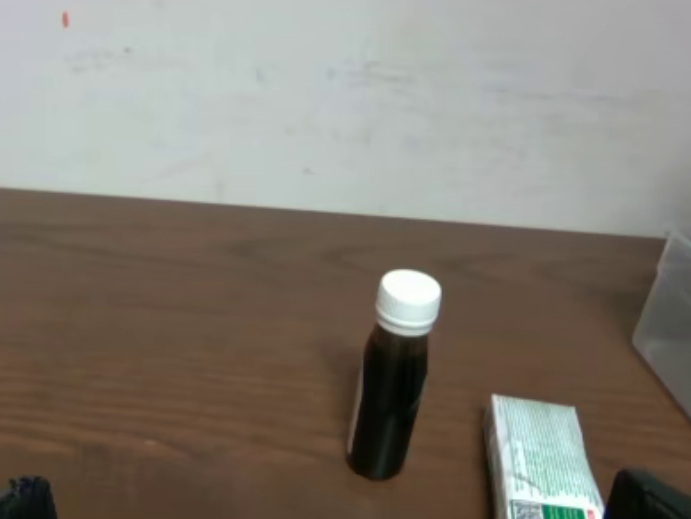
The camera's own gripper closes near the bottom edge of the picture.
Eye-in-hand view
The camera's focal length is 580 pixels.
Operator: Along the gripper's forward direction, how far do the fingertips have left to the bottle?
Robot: 6.6 inches
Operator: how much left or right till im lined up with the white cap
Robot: 1.7 inches right
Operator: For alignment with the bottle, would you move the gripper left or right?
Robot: right
